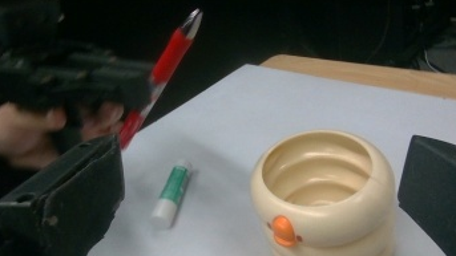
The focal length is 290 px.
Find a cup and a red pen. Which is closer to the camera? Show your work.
Cup: pixel (323, 186), depth ~ 27.1 cm
Red pen: pixel (181, 40), depth ~ 17.1 cm
Compare the depths: 17.1 < 27.1
Closer to the camera: red pen
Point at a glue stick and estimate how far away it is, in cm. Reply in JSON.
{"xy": [165, 210], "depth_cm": 33.0}
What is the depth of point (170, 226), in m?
0.337
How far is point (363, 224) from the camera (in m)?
0.178
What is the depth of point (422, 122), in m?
0.350
